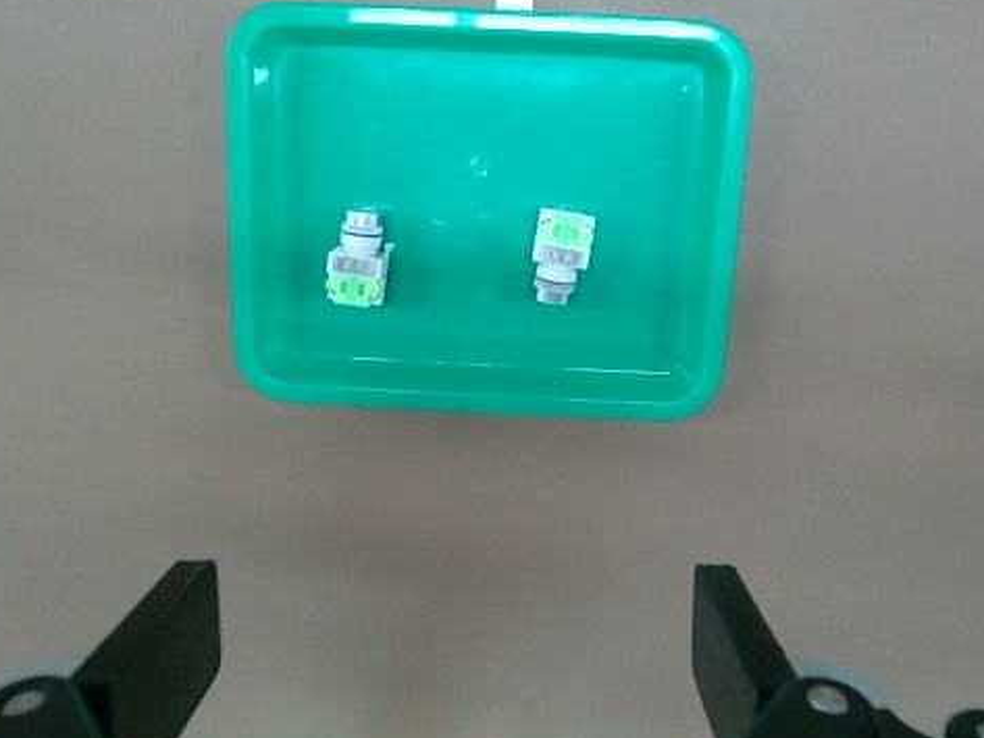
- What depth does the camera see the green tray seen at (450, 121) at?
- It's 0.54 metres away.
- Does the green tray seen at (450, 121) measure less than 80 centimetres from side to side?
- yep
